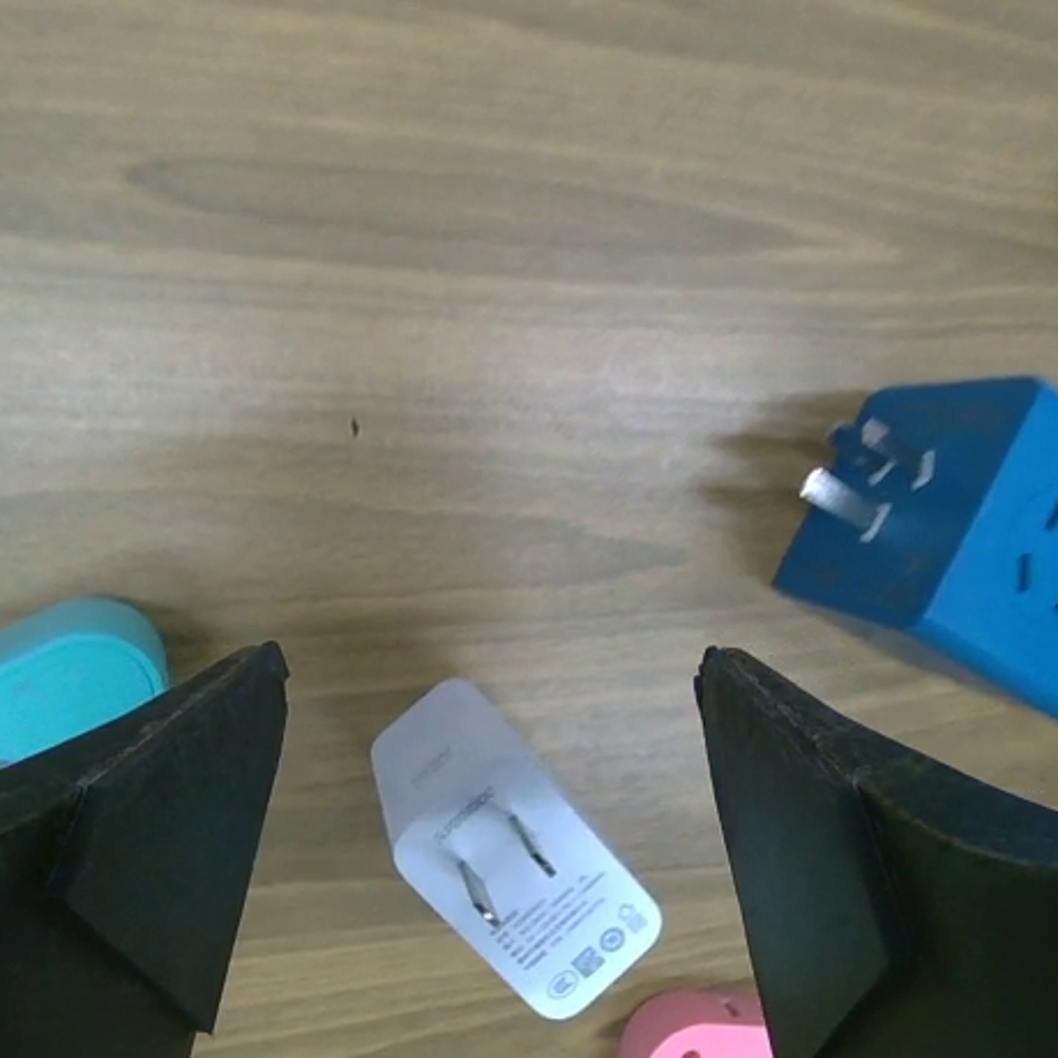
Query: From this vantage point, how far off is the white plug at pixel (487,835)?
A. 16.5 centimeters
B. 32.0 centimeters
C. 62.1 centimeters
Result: A
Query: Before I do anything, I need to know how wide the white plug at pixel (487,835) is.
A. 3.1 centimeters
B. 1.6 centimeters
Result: A
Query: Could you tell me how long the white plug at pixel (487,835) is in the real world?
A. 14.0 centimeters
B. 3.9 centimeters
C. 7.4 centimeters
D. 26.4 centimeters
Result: C
